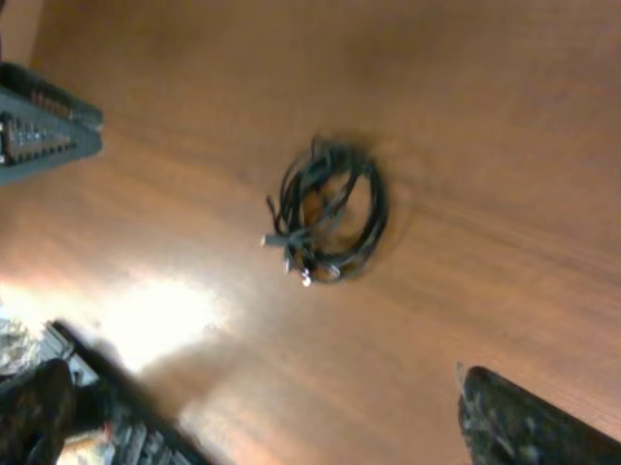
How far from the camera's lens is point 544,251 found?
1.088 feet

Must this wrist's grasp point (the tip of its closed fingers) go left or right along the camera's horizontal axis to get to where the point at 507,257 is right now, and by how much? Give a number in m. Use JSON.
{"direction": "right", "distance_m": 0.162}

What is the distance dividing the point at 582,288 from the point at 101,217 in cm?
60.1

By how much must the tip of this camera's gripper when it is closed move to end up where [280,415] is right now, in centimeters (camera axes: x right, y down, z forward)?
(-2.2, 15.1, 33.0)

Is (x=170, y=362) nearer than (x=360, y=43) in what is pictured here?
No

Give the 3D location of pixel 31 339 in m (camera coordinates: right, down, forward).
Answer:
(-0.485, 0.186, 0.683)

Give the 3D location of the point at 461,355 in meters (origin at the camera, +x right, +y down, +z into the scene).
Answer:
(0.120, 0.100, 0.351)

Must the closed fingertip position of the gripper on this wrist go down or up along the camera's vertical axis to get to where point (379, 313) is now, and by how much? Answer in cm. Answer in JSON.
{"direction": "down", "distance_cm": 3.9}

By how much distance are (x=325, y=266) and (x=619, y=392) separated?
9.32 inches

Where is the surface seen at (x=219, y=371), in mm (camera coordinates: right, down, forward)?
(-105, 158, 471)

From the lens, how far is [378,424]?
1.233ft

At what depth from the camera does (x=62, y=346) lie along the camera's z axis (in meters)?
0.59

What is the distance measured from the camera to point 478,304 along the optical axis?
0.35 m

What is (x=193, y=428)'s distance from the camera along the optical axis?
1.570ft

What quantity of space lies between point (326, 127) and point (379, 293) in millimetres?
178

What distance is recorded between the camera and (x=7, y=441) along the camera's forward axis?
0.224 feet

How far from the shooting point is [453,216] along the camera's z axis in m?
0.37

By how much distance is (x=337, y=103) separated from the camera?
17.17 inches

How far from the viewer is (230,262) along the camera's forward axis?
48.1 centimetres

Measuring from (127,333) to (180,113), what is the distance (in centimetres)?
31.2

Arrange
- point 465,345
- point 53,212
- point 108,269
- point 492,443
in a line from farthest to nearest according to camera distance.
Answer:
point 53,212
point 108,269
point 465,345
point 492,443

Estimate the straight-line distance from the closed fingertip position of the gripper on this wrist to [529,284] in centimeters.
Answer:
29.6

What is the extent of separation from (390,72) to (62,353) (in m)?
0.58

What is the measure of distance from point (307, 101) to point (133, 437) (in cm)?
44.6

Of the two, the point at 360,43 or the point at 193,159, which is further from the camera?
the point at 193,159

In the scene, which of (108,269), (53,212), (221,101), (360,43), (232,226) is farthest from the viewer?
(53,212)

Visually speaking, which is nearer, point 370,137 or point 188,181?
point 370,137
